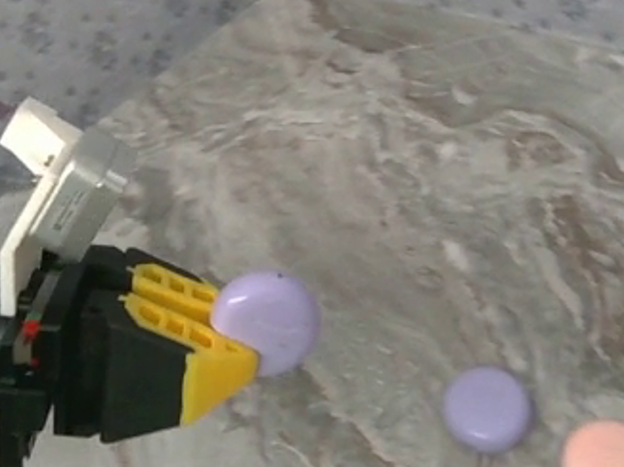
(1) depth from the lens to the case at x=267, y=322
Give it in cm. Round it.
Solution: approximately 32 cm
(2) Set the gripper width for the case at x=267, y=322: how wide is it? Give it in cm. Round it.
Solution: approximately 5 cm
